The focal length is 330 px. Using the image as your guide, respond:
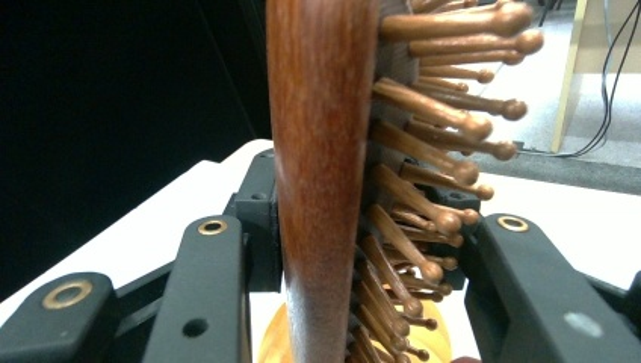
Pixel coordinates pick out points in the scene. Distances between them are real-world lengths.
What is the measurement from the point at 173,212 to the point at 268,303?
0.718 ft

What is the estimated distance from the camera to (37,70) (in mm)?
844

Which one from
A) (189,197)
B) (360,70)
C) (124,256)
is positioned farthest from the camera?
(189,197)

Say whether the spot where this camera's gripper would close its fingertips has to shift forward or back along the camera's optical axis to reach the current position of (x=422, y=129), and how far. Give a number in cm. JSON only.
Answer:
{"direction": "back", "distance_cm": 4.1}

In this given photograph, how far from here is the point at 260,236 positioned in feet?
0.266

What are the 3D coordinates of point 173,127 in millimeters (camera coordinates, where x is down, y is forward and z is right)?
(-184, 1137, -510)

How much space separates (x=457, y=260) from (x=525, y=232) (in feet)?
0.064

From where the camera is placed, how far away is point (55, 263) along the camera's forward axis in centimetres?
98.6

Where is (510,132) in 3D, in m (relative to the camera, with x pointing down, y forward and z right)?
(-0.231, 1.558, 0.907)

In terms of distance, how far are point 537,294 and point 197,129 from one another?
1266mm

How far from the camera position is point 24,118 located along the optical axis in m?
0.852

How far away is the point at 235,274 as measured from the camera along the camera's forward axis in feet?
0.201

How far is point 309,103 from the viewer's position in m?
0.053

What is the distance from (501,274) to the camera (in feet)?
0.215

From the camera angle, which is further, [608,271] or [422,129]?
[608,271]

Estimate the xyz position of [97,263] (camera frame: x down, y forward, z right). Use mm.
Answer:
(96, 378, -258)

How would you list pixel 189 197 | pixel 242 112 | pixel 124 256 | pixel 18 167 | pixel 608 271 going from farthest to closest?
pixel 242 112 > pixel 18 167 > pixel 189 197 > pixel 124 256 > pixel 608 271

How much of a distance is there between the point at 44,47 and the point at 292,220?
1105 millimetres

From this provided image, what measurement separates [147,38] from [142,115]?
238 millimetres

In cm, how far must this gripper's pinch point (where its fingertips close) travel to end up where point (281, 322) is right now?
7.4

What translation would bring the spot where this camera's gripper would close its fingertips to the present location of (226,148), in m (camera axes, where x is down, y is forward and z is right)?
(-0.134, 1.198, -0.384)

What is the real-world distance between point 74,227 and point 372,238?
3.950ft

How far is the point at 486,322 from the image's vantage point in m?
0.072

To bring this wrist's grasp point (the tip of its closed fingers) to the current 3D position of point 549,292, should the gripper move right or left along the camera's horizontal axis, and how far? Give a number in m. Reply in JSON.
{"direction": "right", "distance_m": 0.031}

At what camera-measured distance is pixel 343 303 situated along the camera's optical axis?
0.077 m

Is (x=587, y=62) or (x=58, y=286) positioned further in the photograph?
(x=587, y=62)

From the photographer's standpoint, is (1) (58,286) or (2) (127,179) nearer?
(1) (58,286)
